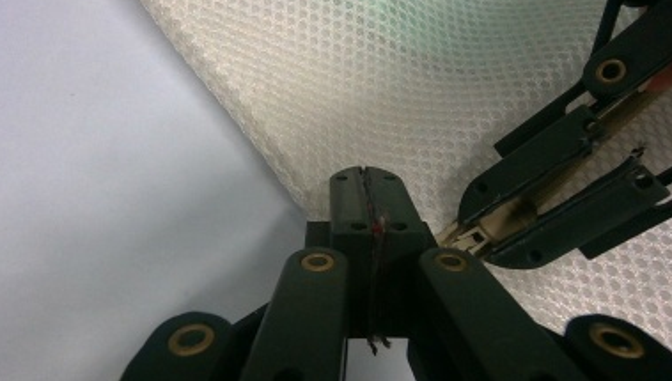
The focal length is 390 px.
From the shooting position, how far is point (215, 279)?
104 millimetres

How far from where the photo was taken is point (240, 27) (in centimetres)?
13.2

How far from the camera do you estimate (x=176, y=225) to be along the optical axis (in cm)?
10.8

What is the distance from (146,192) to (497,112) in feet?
0.382

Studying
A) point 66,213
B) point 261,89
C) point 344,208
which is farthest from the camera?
point 261,89

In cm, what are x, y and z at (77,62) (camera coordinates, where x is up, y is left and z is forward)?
(4.2, 8.5, 12.3)

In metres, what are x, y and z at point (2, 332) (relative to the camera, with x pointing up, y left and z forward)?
(-0.035, 0.082, 0.091)

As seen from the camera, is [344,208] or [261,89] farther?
[261,89]

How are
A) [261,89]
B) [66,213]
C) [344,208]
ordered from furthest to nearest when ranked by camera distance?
[261,89]
[66,213]
[344,208]

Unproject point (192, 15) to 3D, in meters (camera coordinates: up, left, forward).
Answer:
(0.060, 0.049, 0.130)

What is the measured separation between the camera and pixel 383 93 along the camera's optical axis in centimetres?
13.6

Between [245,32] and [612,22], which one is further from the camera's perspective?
[245,32]

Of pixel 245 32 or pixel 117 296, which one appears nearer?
pixel 117 296

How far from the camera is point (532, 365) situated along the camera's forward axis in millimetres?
49

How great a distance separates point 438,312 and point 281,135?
0.077 metres

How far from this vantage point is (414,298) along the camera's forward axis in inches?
3.00

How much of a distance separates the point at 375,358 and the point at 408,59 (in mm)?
102

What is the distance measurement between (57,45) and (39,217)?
6.0 cm

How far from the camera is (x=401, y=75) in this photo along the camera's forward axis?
0.139 m

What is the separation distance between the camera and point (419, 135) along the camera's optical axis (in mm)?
129

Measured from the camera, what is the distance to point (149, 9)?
0.422 ft

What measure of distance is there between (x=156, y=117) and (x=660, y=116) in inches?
6.46

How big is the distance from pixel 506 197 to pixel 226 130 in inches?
3.32
